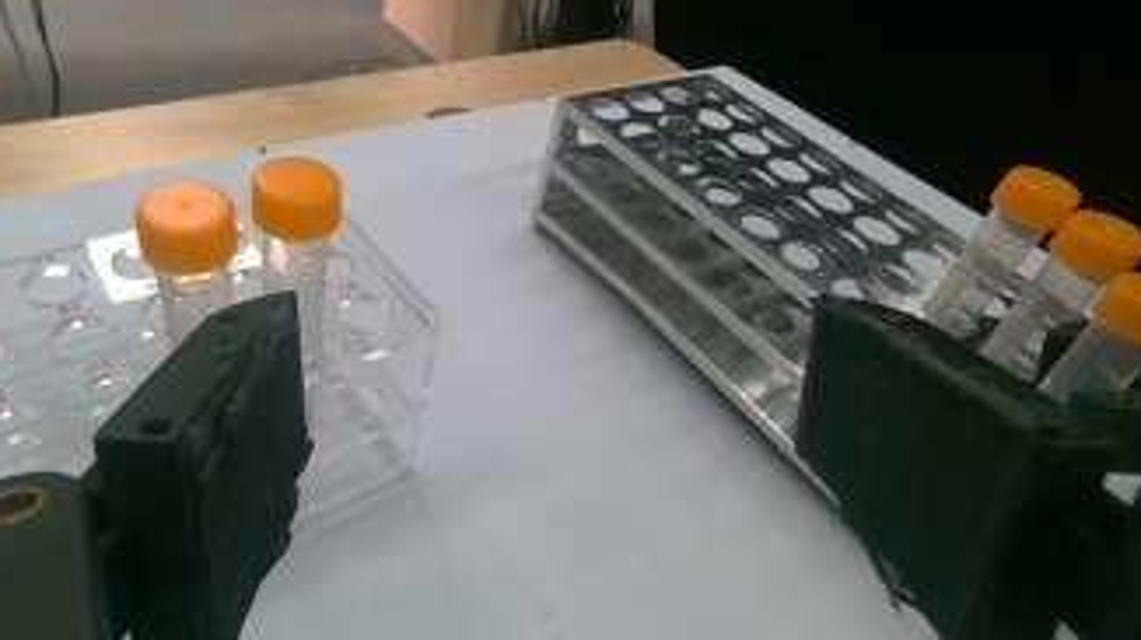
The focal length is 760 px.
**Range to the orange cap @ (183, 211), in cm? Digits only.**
16.2

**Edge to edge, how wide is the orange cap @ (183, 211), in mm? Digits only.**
20

